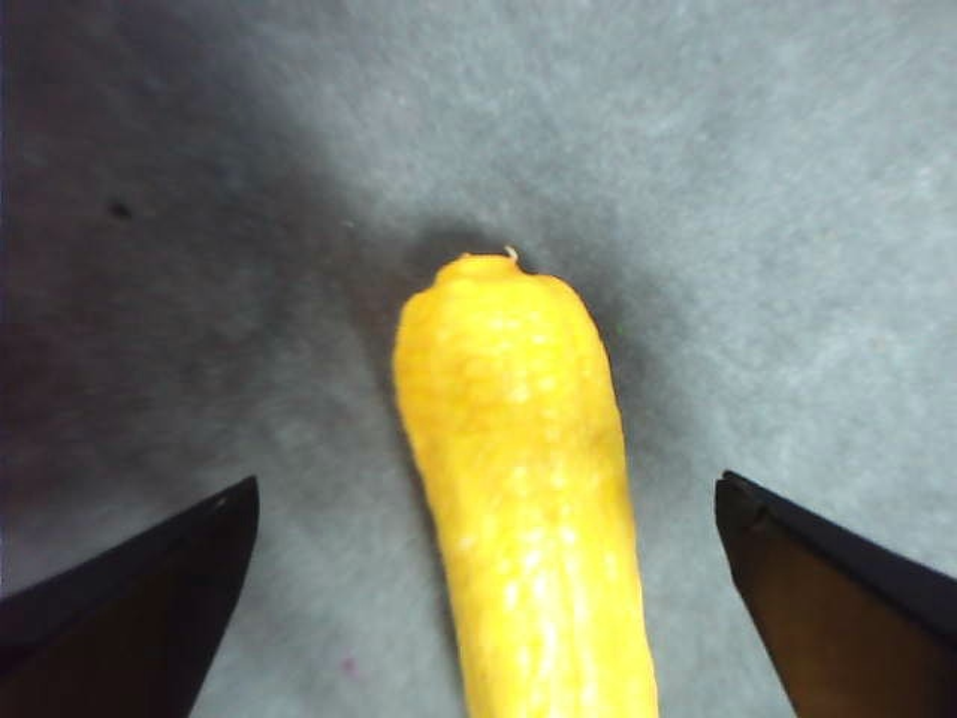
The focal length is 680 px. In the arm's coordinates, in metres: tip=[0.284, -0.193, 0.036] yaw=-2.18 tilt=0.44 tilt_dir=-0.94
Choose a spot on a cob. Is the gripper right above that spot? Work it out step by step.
Cob: at (522, 494)
Where the gripper would land: (489, 497)
Error right in the image ~ 0.005 m
Error up in the image ~ 0.001 m
Image right, in the arm's axes = (cos(yaw), sin(yaw)) = (cos(-2.18), sin(-2.18)) = (-0.572, -0.820)
Image up, in the arm's axes = (-sin(yaw), cos(yaw)) = (0.820, -0.572)
Move = error right * image right + error up * image up = 0.005 * (-0.572, -0.820) + 0.001 * (0.820, -0.572) = (-0.002, -0.005) m
Target = tip + move = (0.284, -0.193) + (-0.002, -0.005) = (0.282, -0.198) m
Length of the move = sqrt((-0.002)**2 + (-0.005)**2) = 0.005 m
Lined up (within 0.02 m)? 0.005 < 0.02, so yes
